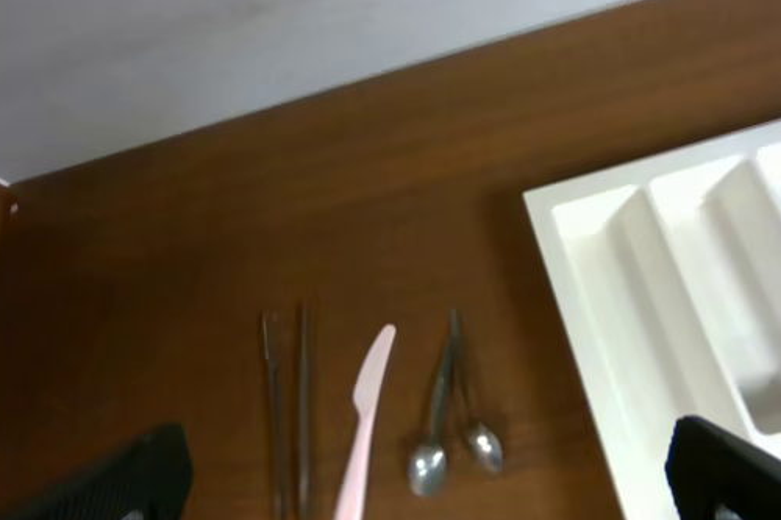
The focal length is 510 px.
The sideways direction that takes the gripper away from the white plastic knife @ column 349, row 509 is right.
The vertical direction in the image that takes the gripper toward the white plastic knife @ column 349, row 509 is down.
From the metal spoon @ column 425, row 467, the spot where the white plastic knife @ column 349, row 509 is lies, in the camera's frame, 0.062 meters to the left, 0.036 meters down and 0.005 meters forward.
